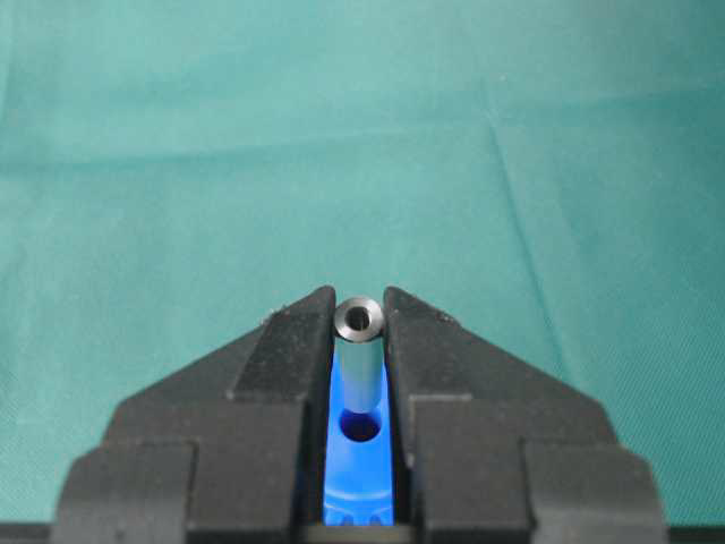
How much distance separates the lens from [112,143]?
350 mm

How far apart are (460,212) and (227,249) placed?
0.104 m

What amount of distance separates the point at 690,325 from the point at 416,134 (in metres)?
0.148

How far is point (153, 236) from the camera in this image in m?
0.323

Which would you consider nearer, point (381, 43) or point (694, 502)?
point (694, 502)

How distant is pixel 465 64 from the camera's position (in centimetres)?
37.3

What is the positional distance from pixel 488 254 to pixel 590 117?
0.096m

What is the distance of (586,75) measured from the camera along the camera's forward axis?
368mm

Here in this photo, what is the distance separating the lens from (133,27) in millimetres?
390

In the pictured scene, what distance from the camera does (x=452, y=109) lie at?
0.358 meters

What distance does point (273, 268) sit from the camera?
0.314 meters

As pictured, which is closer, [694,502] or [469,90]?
[694,502]

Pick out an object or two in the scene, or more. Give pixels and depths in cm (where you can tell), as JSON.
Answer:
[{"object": "small gear", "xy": [360, 465], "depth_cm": 22.6}, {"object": "shaft", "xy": [360, 363]}]

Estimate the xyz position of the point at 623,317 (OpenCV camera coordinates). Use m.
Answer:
(0.108, 0.014, 0.299)

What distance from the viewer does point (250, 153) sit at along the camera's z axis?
34.6 centimetres

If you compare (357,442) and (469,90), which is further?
(469,90)

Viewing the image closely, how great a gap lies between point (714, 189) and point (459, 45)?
0.469ft

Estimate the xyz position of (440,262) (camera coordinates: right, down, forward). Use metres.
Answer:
(0.035, -0.009, 0.314)
